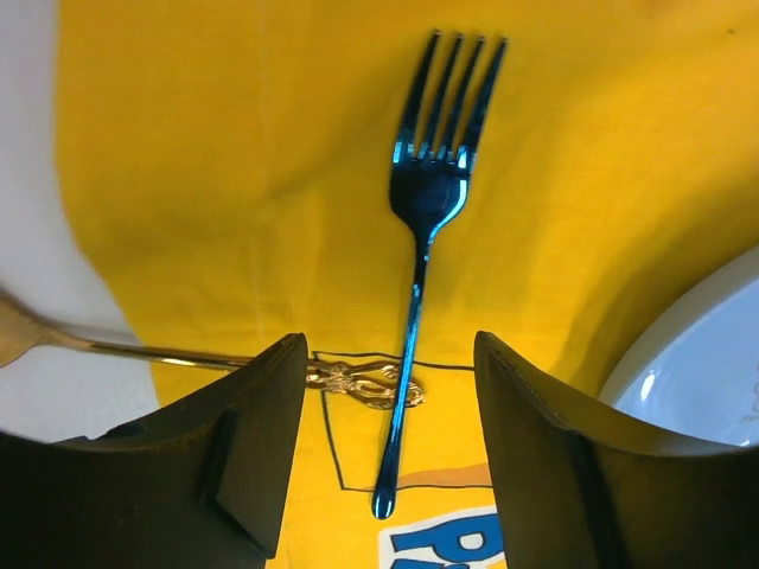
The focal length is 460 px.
Project the fingertip-to-fork at [429, 196] vector onto the approach axis: how long is it?
(a) 0.6 cm (b) 5.8 cm (c) 2.7 cm (d) 1.3 cm

c

Operator question: is the fork at [429, 196] to the gripper's left in this view?
(a) Yes (b) No

b

